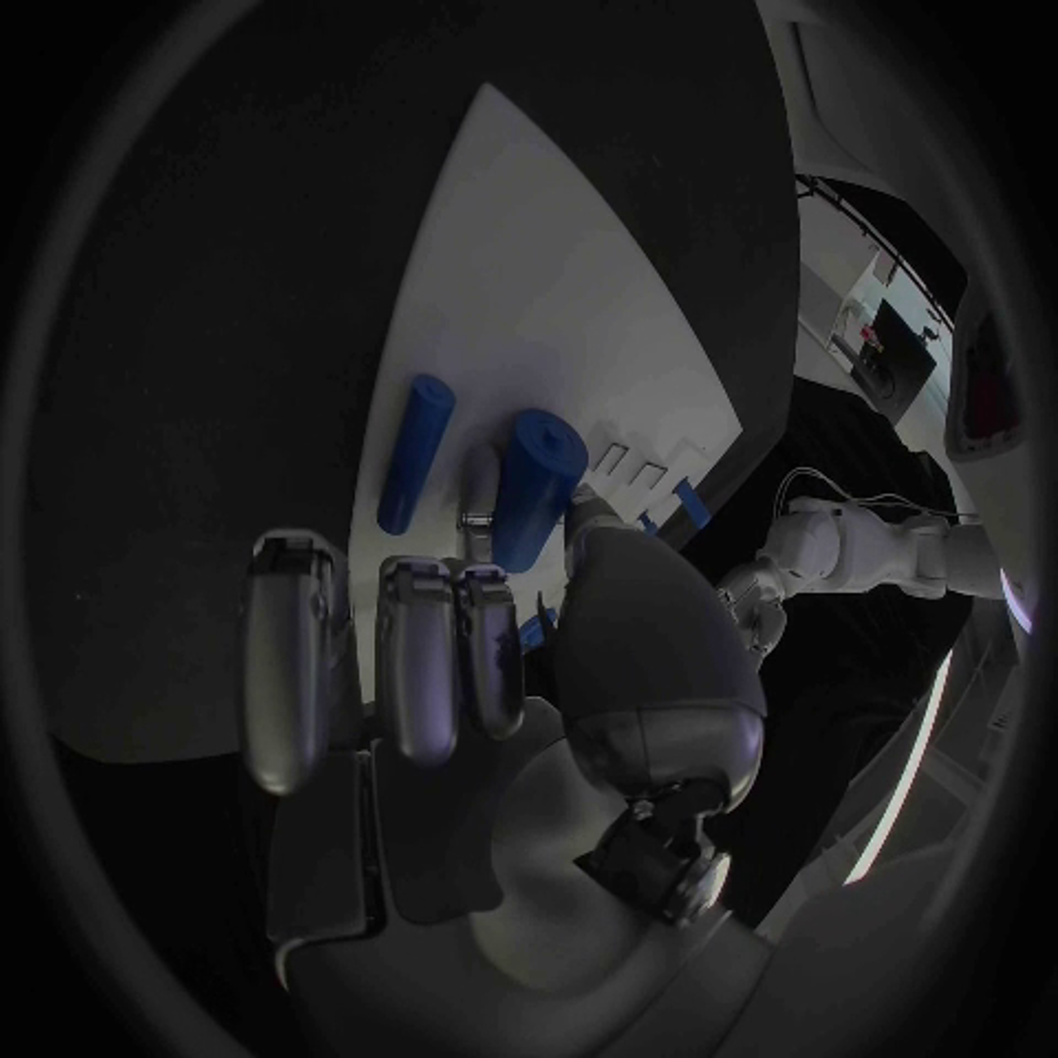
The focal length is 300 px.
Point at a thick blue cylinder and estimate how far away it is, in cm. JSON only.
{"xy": [430, 402], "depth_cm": 8.3}
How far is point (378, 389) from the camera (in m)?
0.084
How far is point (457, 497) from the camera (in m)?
0.135
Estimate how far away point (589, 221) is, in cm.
7.6
